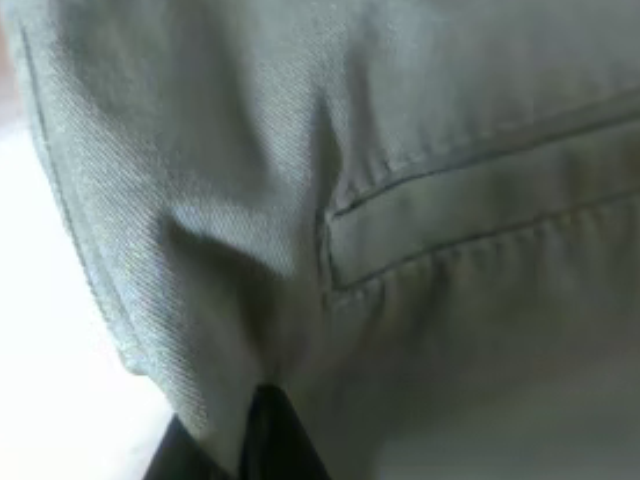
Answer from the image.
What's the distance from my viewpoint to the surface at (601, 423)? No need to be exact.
Roughly 18 centimetres.
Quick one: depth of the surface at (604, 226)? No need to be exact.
Roughly 17 centimetres.
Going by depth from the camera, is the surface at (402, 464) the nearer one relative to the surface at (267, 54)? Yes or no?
No.
